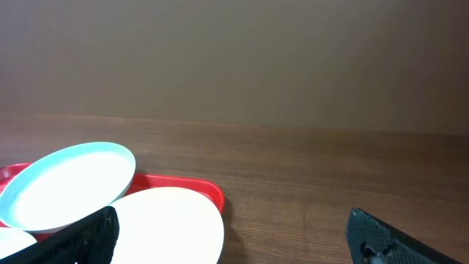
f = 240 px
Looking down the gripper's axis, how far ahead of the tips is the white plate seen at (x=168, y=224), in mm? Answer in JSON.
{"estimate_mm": 161}
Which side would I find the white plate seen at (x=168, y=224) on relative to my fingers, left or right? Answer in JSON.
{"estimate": "left"}
